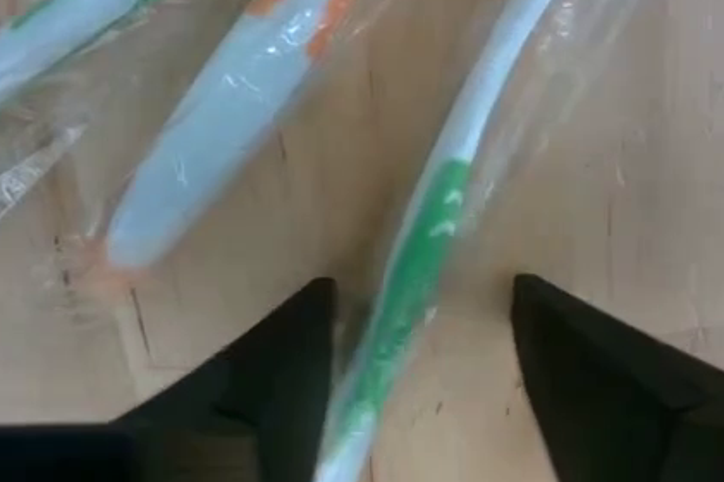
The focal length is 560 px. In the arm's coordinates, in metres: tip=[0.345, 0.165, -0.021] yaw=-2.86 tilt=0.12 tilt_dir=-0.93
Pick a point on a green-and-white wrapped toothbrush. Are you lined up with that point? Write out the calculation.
Green-and-white wrapped toothbrush: at (439, 224)
Where the gripper would land: (434, 304)
Error right in the picture ≈ 0.000 m
Error up in the picture ≈ 0.021 m
Picture right, in the arm's axes = (cos(yaw), sin(yaw)) = (cos(-2.86), sin(-2.86)) = (-0.961, -0.278)
Picture up, in the arm's axes = (-sin(yaw), cos(yaw)) = (0.278, -0.961)
Move = error right × picture right + error up × picture up = 0.000 × (-0.961, -0.278) + 0.021 × (0.278, -0.961) = (0.006, -0.020) m
Target = tip + move = (0.345, 0.165) + (0.006, -0.020) = (0.351, 0.145) m
Length of the move = √(0.006² + (-0.020)²) = 0.021 m
Lined up (within 0.02 m)? 0.021 ≥ 0.02, so no
